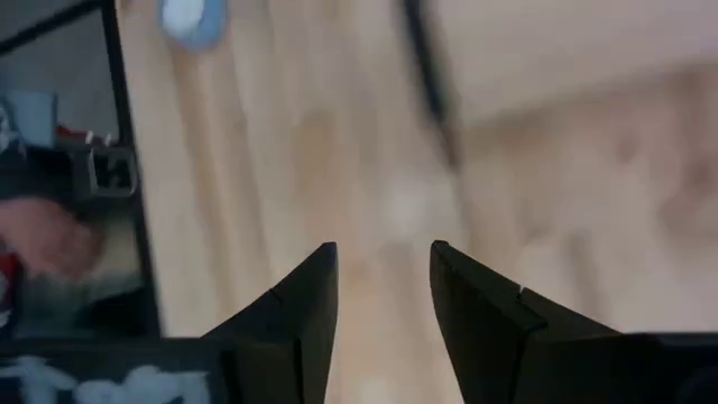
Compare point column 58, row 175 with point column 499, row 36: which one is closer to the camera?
point column 499, row 36
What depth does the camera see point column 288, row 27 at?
34.9 centimetres
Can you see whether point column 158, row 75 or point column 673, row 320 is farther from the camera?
point column 158, row 75
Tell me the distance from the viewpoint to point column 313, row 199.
33.8 centimetres
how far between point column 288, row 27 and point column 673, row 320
39.4 centimetres
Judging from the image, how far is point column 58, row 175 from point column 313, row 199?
27.4 centimetres
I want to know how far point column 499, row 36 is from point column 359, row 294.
24.6 centimetres
